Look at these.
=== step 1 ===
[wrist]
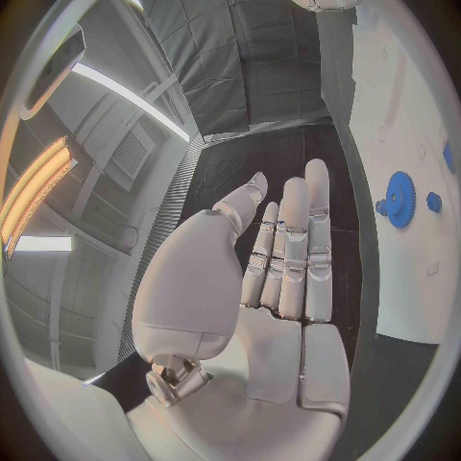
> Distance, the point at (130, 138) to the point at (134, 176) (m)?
0.40 m.
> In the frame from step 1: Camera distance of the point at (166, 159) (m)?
1.56 m.
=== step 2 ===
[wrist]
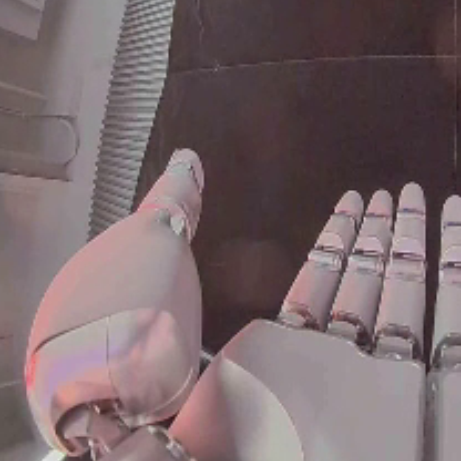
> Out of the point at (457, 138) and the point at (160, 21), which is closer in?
The point at (457, 138).
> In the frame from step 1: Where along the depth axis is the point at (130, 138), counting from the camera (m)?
1.16 m.
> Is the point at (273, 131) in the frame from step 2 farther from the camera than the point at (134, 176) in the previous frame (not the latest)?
No.
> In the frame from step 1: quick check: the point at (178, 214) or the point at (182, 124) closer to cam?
The point at (178, 214).
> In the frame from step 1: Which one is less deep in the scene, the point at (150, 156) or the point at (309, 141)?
The point at (309, 141).
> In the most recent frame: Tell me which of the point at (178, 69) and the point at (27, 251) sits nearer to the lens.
The point at (178, 69).
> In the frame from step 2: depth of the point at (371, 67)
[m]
0.62 m.
